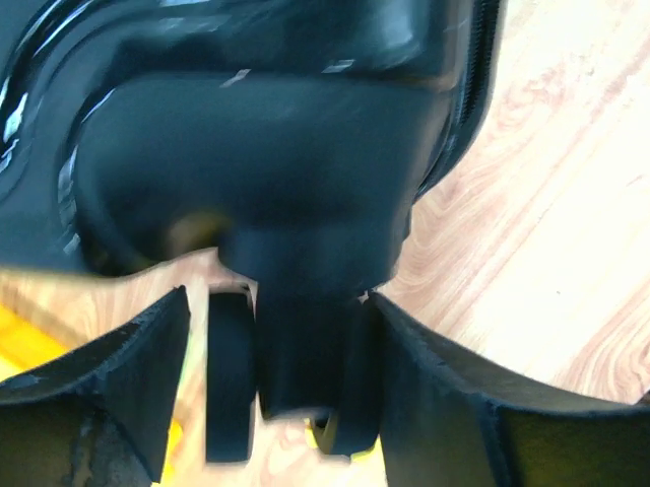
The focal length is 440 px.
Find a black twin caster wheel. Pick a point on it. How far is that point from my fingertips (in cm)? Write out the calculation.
Where the fingertips would meet: at (276, 299), depth ≈ 14.9 cm
Black twin caster wheel: at (295, 349), depth ≈ 10.3 cm
Forward = object depth − fingertip depth = 10.3 − 14.9 = -4.6 cm
Right of the fingertips ≈ 0.5 cm
Down from the fingertips ≈ 0.6 cm
Straight-line distance = √(forward² + right² + down²) = √((-4.6)² + 0.5² + 0.6²) = 4.7 cm
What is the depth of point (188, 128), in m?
0.080
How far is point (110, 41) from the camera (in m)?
0.078
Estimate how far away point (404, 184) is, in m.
0.087
